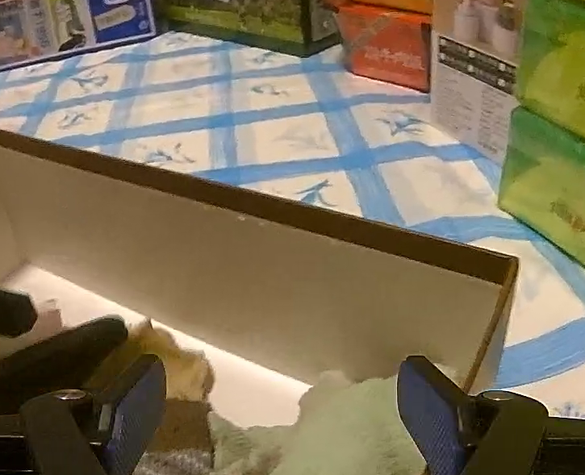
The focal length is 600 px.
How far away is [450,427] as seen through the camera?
0.106m

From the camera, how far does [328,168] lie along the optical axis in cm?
49.4

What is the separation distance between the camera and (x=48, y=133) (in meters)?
0.611

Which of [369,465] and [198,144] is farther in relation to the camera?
[198,144]

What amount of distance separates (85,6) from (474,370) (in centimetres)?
80.5

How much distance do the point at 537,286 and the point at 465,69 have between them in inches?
8.15

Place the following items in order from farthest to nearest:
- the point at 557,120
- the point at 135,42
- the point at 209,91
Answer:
the point at 135,42
the point at 209,91
the point at 557,120

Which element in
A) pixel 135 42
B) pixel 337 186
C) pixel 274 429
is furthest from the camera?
pixel 135 42

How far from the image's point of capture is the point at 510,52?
423 mm

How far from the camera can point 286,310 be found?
28.7 centimetres

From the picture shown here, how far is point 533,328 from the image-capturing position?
333 mm

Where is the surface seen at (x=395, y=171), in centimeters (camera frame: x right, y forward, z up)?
(8.3, 48.1, 5.3)

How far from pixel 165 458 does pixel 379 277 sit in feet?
0.372

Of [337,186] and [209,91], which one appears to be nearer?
[337,186]

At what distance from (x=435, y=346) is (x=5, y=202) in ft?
0.996

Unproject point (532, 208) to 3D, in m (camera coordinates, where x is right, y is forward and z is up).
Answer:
(0.170, 0.402, 0.020)

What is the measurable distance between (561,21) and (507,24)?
0.287 ft

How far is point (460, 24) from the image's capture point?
0.460m

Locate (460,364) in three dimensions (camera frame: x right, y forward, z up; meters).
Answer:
(0.071, 0.245, -0.054)

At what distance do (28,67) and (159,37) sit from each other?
202 millimetres

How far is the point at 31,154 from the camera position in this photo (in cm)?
33.3

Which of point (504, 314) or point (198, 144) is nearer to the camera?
point (504, 314)

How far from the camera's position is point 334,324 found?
27.4 cm
